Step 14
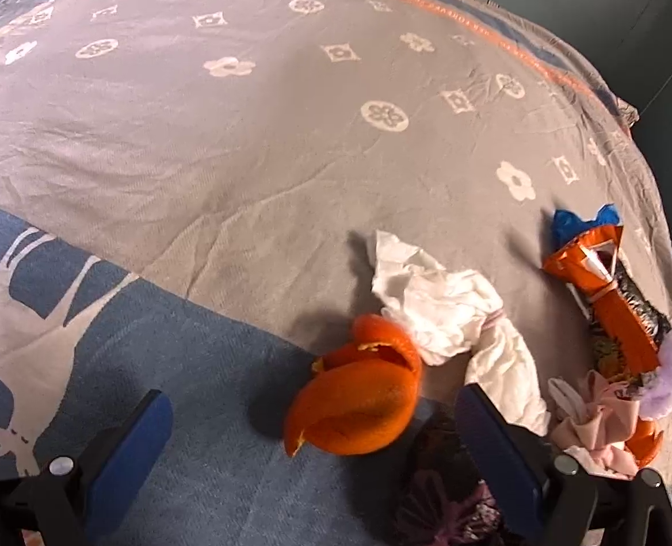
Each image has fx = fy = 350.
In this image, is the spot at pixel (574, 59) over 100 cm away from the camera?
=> nope
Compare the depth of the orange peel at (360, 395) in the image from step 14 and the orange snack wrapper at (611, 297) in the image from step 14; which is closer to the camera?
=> the orange peel
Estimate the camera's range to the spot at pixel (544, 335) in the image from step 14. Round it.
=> 21 cm
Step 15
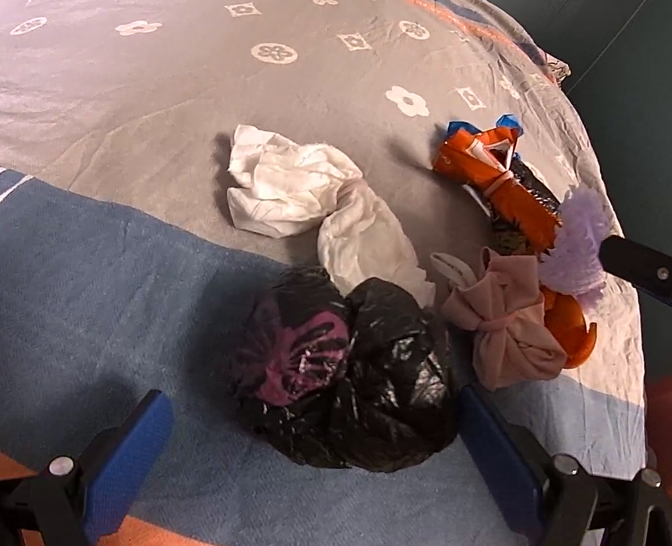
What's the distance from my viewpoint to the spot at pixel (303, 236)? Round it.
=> 18 cm
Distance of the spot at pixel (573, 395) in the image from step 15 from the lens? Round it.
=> 20 cm
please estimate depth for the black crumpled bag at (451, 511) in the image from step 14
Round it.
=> 10 cm
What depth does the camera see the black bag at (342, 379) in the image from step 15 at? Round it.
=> 11 cm
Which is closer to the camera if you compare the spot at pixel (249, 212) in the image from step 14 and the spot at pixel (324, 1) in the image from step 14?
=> the spot at pixel (249, 212) in the image from step 14
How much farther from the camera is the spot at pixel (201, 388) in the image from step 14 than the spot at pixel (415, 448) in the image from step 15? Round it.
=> 4 cm
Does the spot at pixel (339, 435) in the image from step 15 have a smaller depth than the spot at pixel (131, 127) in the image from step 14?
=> yep
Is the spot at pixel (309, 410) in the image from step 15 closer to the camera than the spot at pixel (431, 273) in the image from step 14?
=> yep
